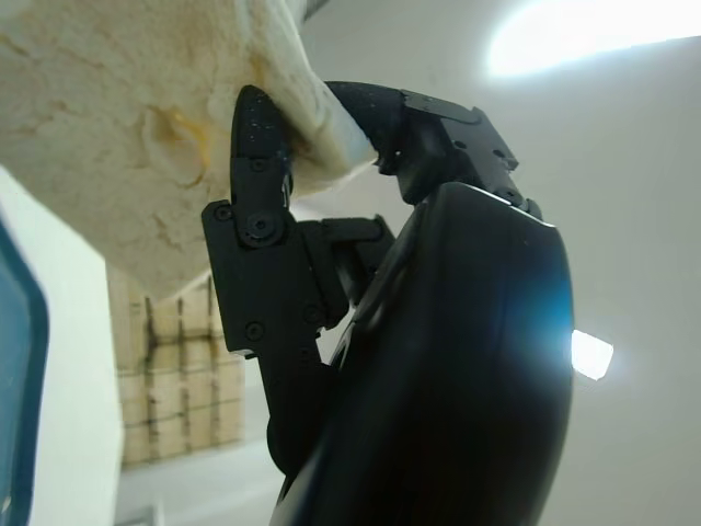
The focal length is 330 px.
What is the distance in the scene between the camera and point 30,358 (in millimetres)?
201

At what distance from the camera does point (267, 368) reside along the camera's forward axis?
0.07m

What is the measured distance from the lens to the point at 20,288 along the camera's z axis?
0.621 ft
